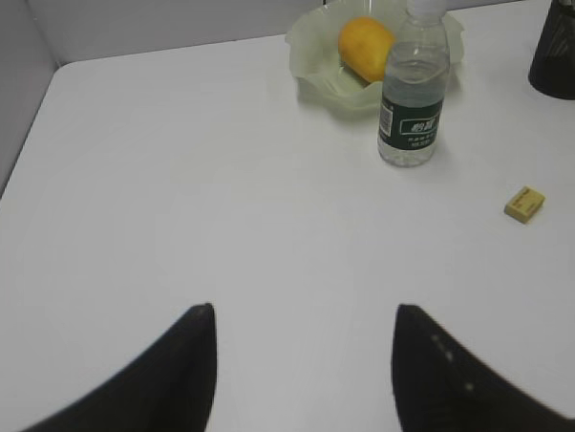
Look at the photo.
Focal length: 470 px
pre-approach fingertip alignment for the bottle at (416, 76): 4 inches right and 2 inches up
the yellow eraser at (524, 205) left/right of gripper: right
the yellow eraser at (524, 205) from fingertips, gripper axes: 8 inches right, 3 inches down and 12 inches forward
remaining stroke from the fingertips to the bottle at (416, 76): 13 inches
